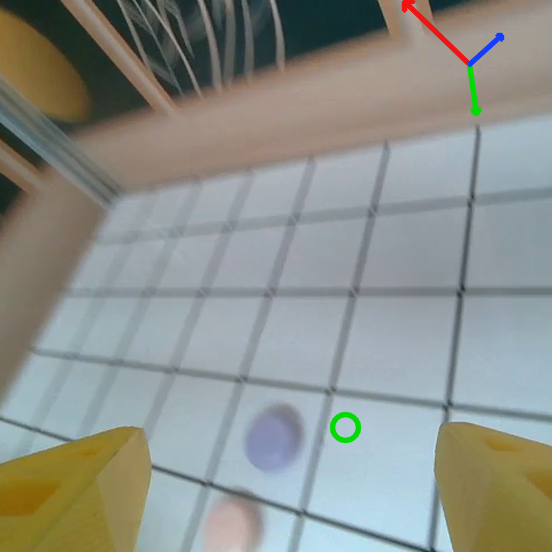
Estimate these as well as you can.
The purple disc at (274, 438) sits 37.9 cm from the camera.
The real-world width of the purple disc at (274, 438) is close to 5.2 cm.
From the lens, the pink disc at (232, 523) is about 37.1 cm away.
